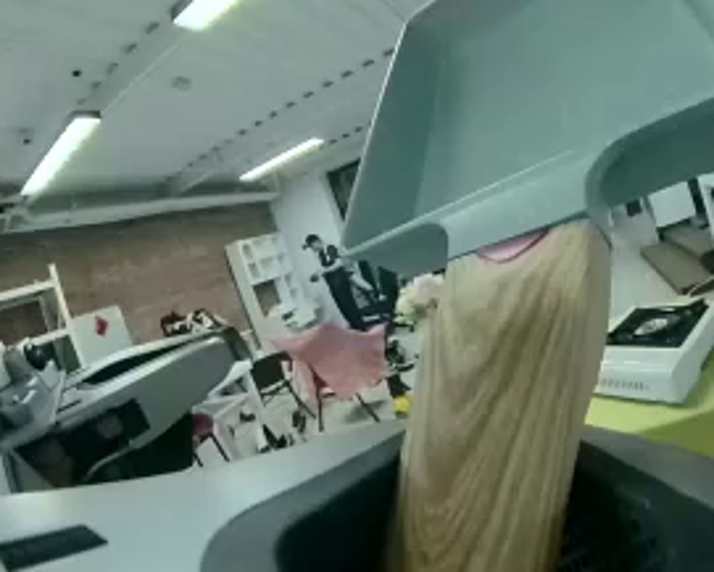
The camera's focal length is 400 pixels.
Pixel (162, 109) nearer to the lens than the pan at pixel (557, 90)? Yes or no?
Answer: no
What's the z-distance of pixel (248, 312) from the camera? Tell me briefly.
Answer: Maybe 5.86 metres.
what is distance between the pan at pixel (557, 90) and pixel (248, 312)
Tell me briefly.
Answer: Best guess: 5.96 metres.
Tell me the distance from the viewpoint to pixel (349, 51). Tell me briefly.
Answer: 3.21 metres from the camera.
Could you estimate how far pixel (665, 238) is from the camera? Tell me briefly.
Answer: About 3.65 metres.
